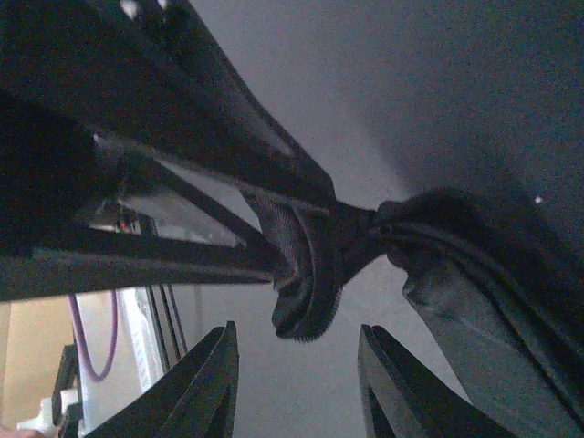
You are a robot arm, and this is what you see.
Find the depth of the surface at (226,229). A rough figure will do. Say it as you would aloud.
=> five inches
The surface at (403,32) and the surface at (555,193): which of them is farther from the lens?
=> the surface at (403,32)
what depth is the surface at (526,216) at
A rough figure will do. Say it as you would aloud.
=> four inches
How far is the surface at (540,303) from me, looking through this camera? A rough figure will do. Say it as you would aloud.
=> four inches
